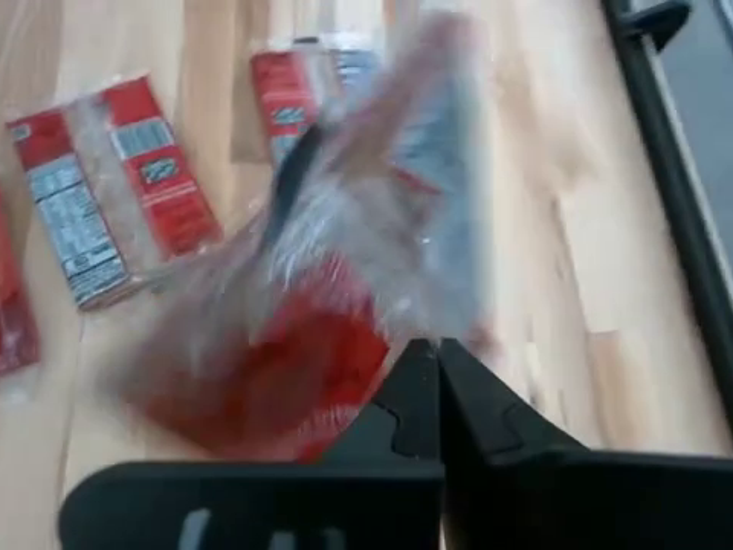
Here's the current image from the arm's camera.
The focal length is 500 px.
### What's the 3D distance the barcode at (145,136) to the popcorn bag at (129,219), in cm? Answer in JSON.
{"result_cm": 6.9}

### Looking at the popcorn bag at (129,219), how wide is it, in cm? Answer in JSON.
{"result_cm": 10.0}

